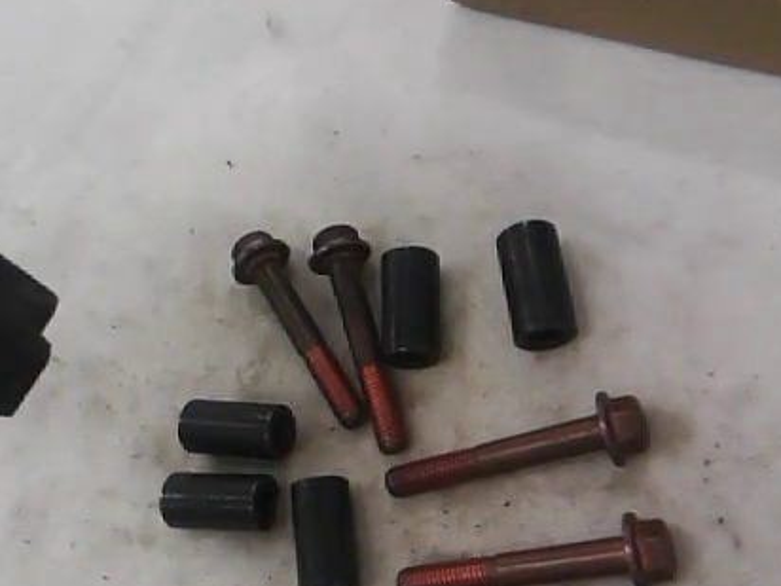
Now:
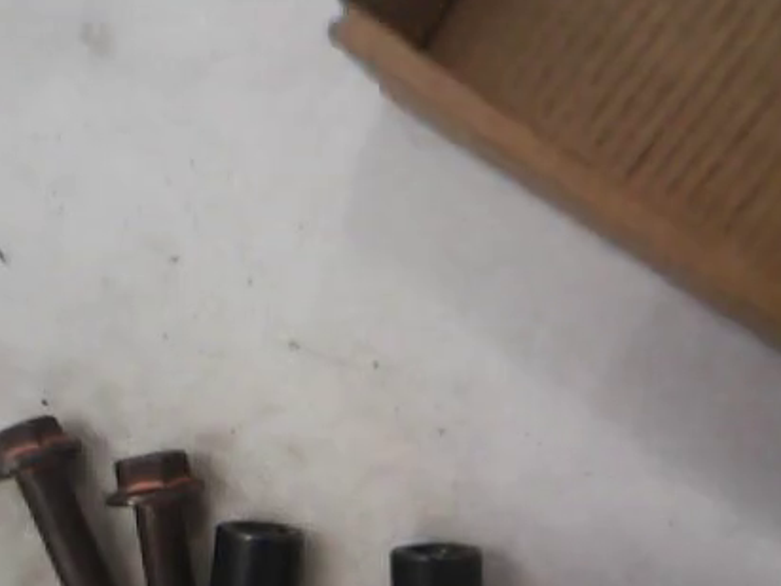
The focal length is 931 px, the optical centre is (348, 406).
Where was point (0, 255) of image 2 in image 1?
[229, 163]
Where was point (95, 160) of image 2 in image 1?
[280, 95]
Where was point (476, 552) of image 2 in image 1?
[551, 228]
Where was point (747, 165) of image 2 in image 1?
out of view
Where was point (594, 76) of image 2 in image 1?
out of view
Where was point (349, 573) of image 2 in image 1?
[472, 282]
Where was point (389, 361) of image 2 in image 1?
[479, 148]
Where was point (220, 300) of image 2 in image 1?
[367, 147]
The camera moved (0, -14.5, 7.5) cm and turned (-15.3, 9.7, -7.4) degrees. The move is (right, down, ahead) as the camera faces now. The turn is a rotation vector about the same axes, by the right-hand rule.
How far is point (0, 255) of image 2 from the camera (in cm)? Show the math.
In image 1: (229, 163)
Lens distortion: small
Corrected for the turn = (229, 163) rotated by (15.3, -9.7, 7.4) degrees = (94, -173)
Disparity in y = -173 - 255 = -428 px
Pixels from centre = -173 - 406 = -579 px
Depth = (focal length * move down - pixels from centre * move ahead) / disparity = (931 * (-14.5) - (-579) * 7.5) / (-428) = (-13499.5 - (-4342.5)) / (-428) = -9157 / (-428) = 21.4 cm
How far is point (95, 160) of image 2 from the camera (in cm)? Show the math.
In image 1: (280, 95)
Lens distortion: small
Corrected for the turn = (280, 95) rotated by (15.3, -9.7, 7.4) degrees = (162, -248)
Disparity in y = -248 - 160 = -408 px
Pixels from centre = -248 - 406 = -654 px
Depth = (focal length * move down - pixels from centre * move ahead) / disparity = (931 * (-14.5) - (-654) * 7.5) / (-408) = (-13499.5 - (-4905)) / (-408) = -8594.5 / (-408) = 21.1 cm
